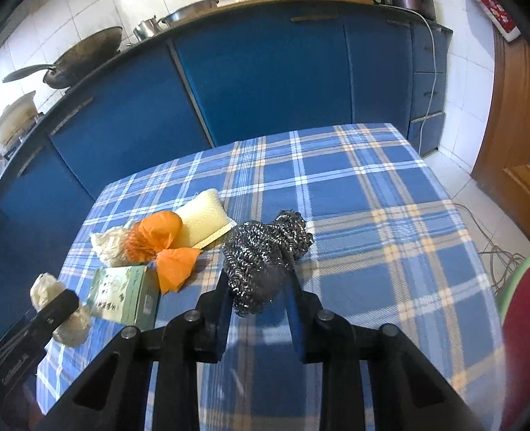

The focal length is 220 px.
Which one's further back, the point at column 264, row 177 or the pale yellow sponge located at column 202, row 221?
the point at column 264, row 177
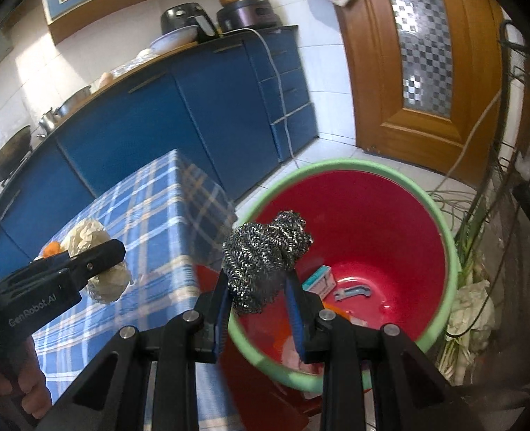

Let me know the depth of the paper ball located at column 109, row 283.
12.0 centimetres
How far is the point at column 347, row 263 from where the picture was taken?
38.4 centimetres
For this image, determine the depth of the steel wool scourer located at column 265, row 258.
10.8 centimetres
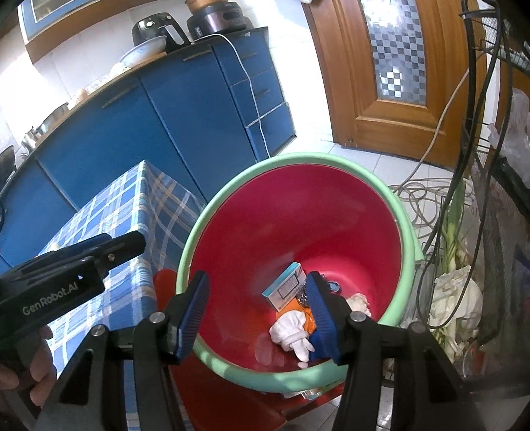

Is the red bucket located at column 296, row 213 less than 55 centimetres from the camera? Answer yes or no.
yes
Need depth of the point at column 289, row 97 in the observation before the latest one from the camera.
106.5 centimetres
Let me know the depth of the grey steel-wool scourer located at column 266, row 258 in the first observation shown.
10.9 centimetres
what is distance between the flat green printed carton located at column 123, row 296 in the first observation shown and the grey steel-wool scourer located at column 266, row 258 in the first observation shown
14.0 centimetres
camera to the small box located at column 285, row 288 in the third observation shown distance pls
37.8 centimetres
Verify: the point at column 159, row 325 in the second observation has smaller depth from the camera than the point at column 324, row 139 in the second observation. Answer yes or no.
yes
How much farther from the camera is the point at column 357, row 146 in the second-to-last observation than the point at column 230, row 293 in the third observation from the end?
107.0 centimetres
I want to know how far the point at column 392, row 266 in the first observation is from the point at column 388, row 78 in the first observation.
77.4 centimetres
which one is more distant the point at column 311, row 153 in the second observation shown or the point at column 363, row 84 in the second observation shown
the point at column 311, row 153 in the second observation shown
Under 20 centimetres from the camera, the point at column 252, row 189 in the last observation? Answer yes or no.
no
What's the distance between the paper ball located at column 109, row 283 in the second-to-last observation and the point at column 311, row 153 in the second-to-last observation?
129.1 centimetres
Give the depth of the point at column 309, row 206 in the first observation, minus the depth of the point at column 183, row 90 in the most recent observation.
-52.9 centimetres
